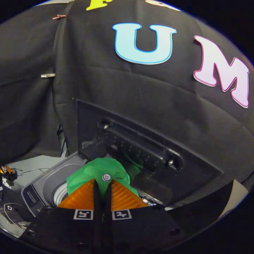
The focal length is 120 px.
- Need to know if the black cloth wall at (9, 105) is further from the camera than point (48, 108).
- Nope
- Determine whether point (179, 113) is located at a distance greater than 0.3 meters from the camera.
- Yep
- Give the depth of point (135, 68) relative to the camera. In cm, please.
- Point (135, 68) sits about 51.7 centimeters away.
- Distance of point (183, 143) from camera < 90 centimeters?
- Yep
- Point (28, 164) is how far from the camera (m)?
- Estimated at 0.869 meters.
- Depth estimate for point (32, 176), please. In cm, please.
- Estimated at 78.5 centimeters.
